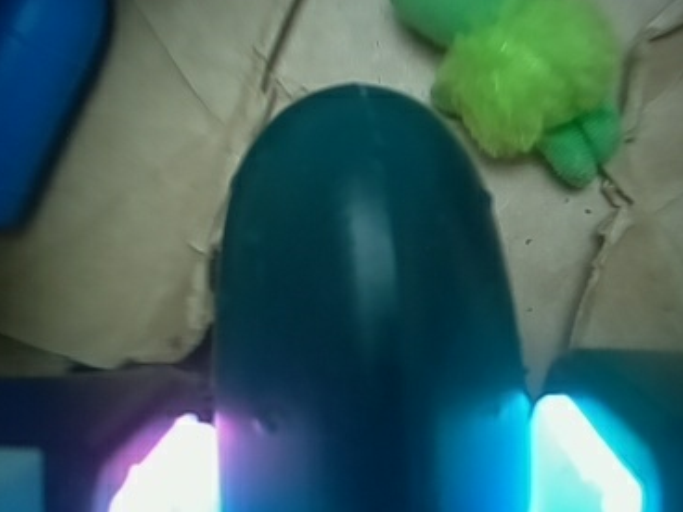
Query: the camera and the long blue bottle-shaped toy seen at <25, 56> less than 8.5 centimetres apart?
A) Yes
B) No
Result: B
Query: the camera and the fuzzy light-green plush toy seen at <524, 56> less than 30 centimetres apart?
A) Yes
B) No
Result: A
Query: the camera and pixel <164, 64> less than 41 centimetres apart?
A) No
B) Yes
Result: B
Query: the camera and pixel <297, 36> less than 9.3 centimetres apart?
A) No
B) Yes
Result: A
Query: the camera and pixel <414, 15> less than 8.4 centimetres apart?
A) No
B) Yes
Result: A
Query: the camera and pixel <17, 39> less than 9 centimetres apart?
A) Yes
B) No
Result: B
